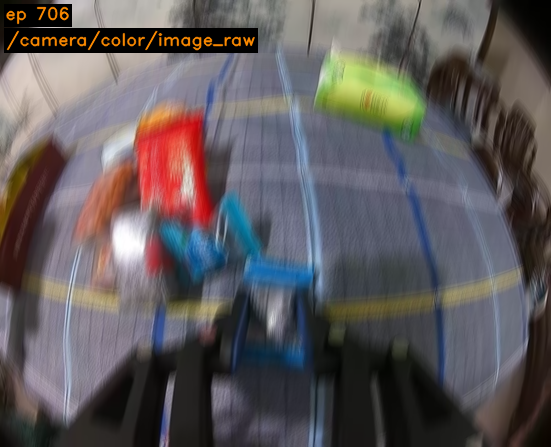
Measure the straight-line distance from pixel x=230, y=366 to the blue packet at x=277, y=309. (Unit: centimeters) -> 4.4 centimeters.
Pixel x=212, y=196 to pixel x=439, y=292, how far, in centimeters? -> 19.9 centimeters.
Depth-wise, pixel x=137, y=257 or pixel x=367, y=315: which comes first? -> Pixel x=137, y=257.
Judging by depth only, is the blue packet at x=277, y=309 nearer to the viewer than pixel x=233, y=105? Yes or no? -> Yes.
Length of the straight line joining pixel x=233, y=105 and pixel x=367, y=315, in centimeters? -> 25.6 centimeters.
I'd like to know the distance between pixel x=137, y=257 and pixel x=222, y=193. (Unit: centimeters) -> 8.1 centimeters.
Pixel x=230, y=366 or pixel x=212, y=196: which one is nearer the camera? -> Pixel x=230, y=366.
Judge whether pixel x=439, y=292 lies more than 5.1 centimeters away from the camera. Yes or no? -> Yes.
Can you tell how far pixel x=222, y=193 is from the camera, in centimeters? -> 15.9 centimeters.
